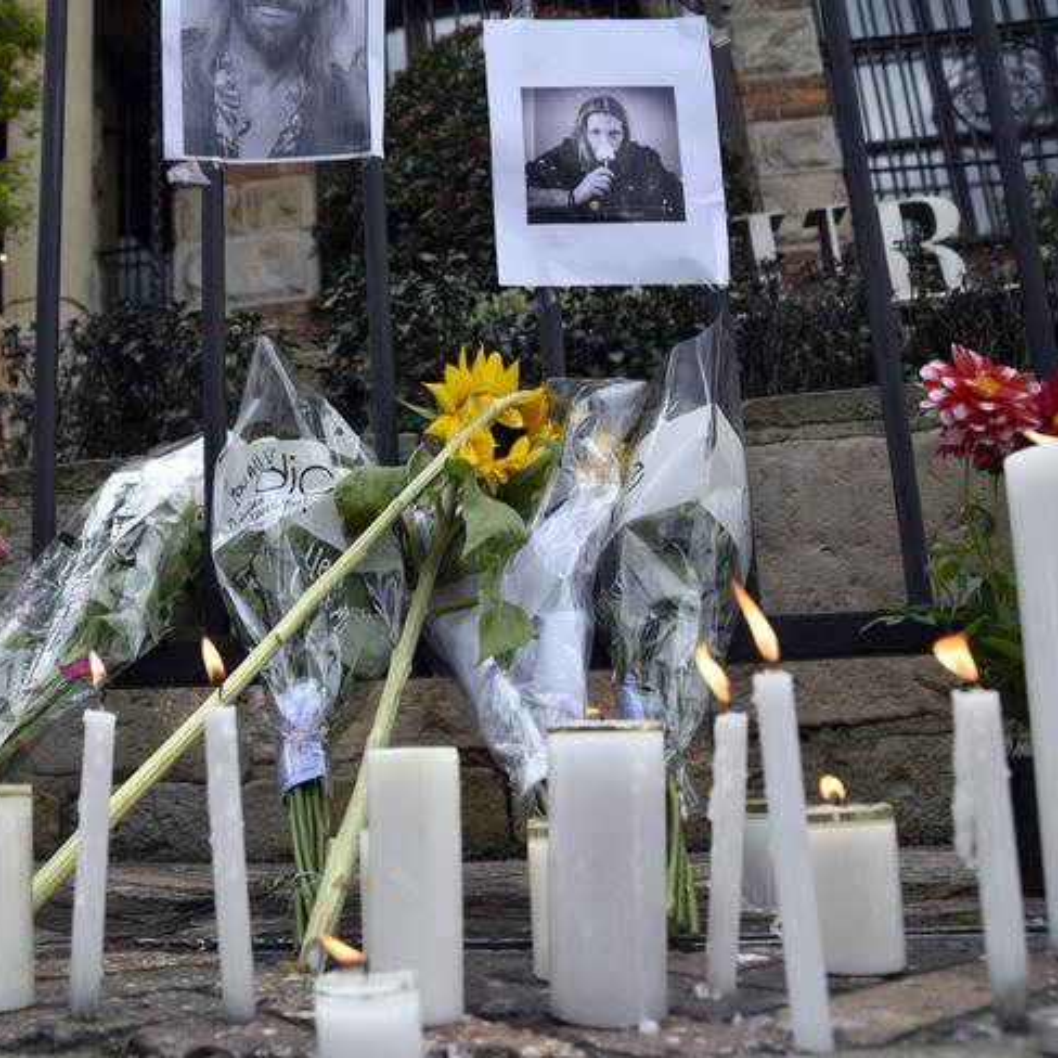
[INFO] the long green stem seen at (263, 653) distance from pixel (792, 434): 122 centimetres.
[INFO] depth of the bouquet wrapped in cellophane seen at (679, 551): 165 centimetres.
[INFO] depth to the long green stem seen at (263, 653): 152 centimetres.
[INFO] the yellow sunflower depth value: 174 centimetres.
